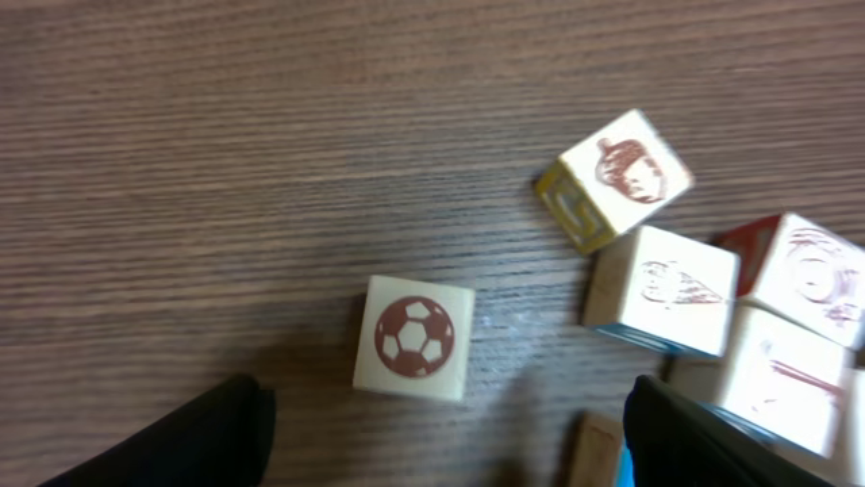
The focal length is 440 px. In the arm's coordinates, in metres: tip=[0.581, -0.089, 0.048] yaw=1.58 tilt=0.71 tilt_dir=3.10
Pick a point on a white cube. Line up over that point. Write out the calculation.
White cube: pixel (658, 305)
Going straight down, the gripper lands at: (426, 392)
Error right in the image ≈ 0.064 m
Error up in the image ≈ 0.023 m
Image right, in the arm's axes = (cos(yaw), sin(yaw)) = (cos(1.58), sin(1.58)) = (-0.009, 1.000)
Image up, in the arm's axes = (-sin(yaw), cos(yaw)) = (-1.000, -0.009)
Move = error right · image right + error up · image up = 0.064 · (-0.009, 1.000) + 0.023 · (-1.000, -0.009) = (-0.024, 0.064) m
Target = tip + move = (0.581, -0.089) + (-0.024, 0.064) = (0.557, -0.025) m
Length of the move = √((-0.024)² + 0.064²) = 0.068 m
Lined up to begin with (within 0.02 m)? 0.068 ≥ 0.02, so no
